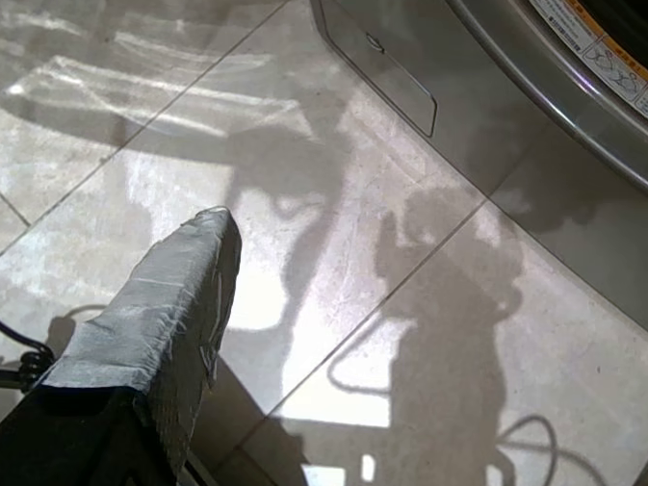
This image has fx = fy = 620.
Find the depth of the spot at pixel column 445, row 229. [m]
0.70
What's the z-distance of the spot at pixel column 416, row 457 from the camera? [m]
0.67
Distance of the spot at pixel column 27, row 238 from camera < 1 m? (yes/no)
yes
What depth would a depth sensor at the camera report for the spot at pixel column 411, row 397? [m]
0.68
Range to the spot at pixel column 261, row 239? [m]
0.73
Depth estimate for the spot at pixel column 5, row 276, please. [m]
0.75
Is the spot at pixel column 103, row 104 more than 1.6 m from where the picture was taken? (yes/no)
no
